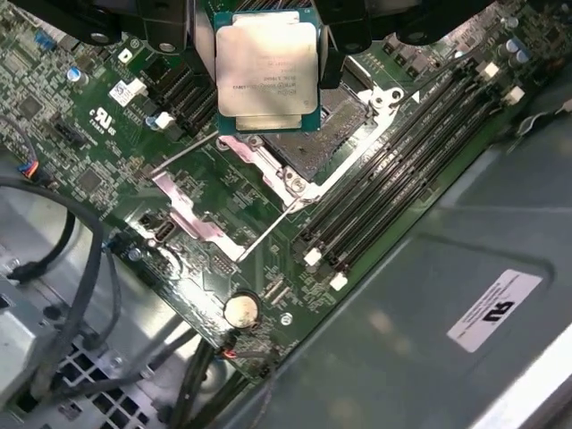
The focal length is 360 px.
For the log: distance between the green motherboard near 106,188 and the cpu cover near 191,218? Around 56 millimetres
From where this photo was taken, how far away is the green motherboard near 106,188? Around 217 millimetres
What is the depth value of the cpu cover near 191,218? Around 217 millimetres
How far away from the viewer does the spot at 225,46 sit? Around 150 millimetres
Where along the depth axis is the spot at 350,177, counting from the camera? Around 217 millimetres
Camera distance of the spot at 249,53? Around 149 millimetres
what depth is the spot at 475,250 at Around 143 millimetres
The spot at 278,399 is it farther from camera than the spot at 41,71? No
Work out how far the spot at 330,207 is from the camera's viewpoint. Around 214 millimetres
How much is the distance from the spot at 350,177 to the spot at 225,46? Around 105 millimetres
